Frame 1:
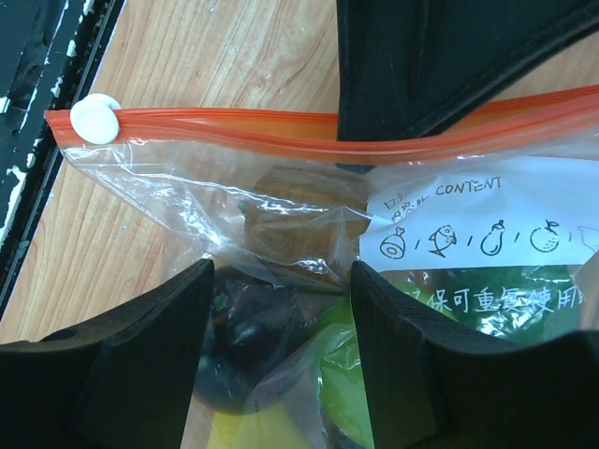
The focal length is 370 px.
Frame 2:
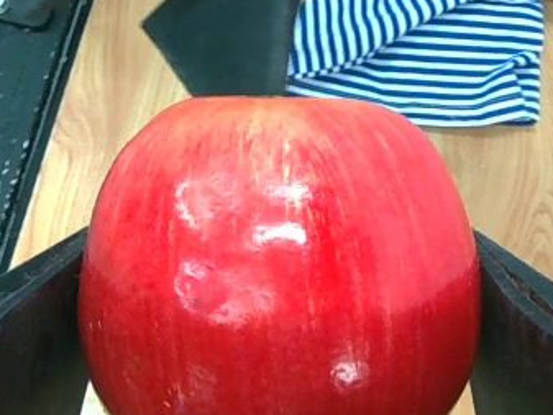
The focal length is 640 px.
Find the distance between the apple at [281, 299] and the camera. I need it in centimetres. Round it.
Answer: 9 centimeters
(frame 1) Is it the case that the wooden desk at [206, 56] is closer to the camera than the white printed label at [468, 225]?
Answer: nope
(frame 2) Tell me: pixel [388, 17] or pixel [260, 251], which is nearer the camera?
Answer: pixel [260, 251]
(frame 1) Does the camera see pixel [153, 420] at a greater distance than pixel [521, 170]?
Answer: nope
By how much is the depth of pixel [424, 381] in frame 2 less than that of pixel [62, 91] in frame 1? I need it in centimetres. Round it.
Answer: 8 centimeters
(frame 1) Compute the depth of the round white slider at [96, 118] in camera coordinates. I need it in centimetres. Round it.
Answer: 13 centimeters
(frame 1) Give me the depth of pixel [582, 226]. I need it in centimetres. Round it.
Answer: 13 centimeters
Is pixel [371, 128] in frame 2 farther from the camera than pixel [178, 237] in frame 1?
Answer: nope
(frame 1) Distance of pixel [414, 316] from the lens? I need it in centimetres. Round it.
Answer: 9 centimeters
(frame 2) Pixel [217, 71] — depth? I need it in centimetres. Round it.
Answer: 21 centimeters
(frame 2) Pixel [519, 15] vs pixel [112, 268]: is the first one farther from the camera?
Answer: yep
